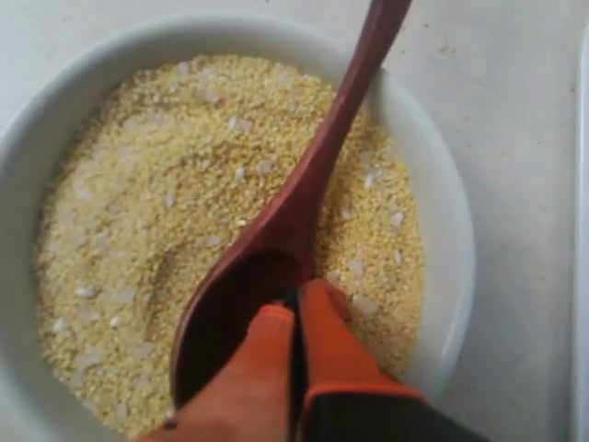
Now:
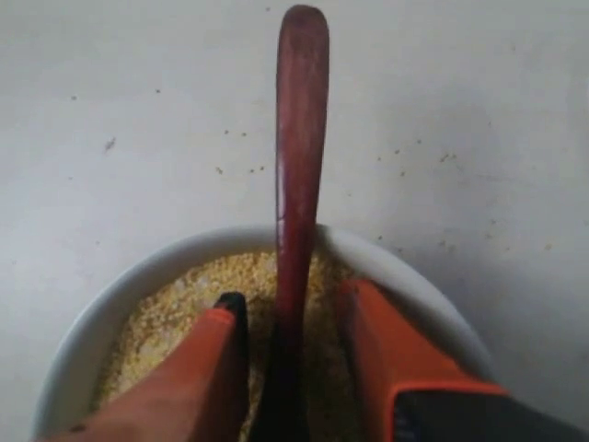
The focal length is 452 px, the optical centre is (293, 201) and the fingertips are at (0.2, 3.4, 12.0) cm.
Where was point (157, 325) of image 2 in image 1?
[148, 104]
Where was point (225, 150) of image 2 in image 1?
out of view
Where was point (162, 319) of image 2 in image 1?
[155, 100]
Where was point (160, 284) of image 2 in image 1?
[161, 61]
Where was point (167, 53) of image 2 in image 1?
out of view
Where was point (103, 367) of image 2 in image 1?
[78, 130]
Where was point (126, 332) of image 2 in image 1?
[112, 101]
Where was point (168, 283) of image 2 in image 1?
[171, 63]
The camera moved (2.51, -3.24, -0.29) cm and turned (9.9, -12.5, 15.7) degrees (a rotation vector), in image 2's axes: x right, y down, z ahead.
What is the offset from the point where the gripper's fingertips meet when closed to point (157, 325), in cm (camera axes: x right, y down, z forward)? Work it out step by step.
Match in image 1: (148, 104)
Lens distortion: small
Without the rotation = (148, 104) rotated by (-9.9, 12.5, -15.7) degrees = (243, 212)
Parallax in y = 212 - 325 = -113 px
Pixels from centre = 212 - 201 = 11 px
Depth = (focal length * move down - pixels from centre * move ahead) / parallax = (452 * (-3.24) - 11 * (-0.29)) / (-113) = (-1464.48 - (-3.19)) / (-113) = -1461.29 / (-113) = 12.9 cm
Right of the camera = (x - centre x) * depth / focal length = (157 - 293) * 12.9 / 452 = -3.9 cm
Down from the camera = (y - centre y) * depth / focal length = (325 - 201) * 12.9 / 452 = 3.5 cm
Offset = (right, down, depth) - fingertips = (-3.9, 3.5, 12.9) - (0.2, 3.4, 12.0) = (-4.1, 0.1, 0.9) cm
Between the fingers? maybe
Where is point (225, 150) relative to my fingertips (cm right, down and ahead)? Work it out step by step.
Match in image 1: out of view, so can't triangulate
Estimated depth ~ 19.0 cm
Right of the camera = (x - centre x) * depth / focal length = (225 - 293) * 19.0 / 452 = -2.9 cm
Down from the camera = (y - centre y) * depth / focal length = (150 - 201) * 19.0 / 452 = -2.1 cm
Offset = (right, down, depth) - fingertips = (-2.9, -2.1, 19.0) - (0.2, 3.4, 12.0) = (-3.1, -5.5, 7.0) cm
Between the fingers? no
